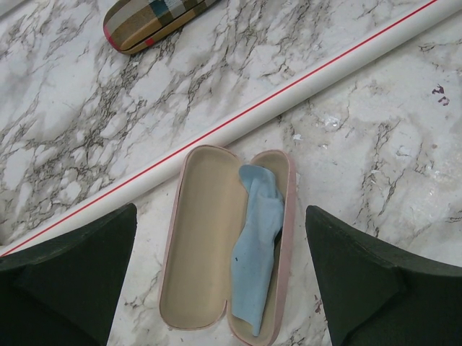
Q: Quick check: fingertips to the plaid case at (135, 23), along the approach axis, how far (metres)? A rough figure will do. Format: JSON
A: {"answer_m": 0.26}
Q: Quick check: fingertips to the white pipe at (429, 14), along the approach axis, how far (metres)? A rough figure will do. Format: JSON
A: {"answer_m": 0.19}
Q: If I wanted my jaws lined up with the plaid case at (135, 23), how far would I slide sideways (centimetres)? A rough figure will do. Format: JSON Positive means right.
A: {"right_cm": -11}
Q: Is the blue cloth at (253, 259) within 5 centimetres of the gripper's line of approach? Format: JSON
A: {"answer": false}
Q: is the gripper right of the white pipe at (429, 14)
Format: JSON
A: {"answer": false}
